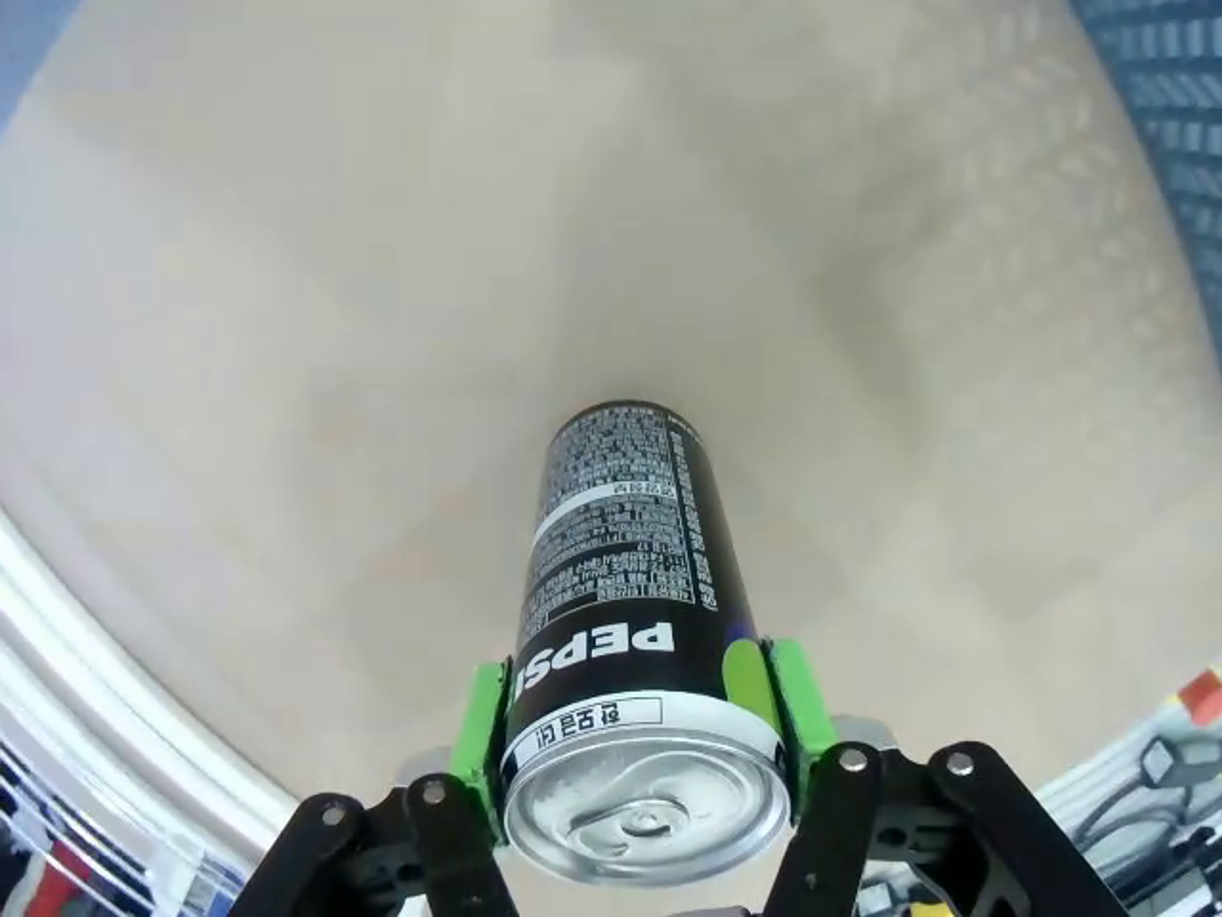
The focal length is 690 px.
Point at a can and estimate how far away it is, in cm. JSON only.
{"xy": [642, 763], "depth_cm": 10.6}
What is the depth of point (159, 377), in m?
0.23
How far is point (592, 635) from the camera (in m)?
0.12
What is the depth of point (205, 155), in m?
0.19
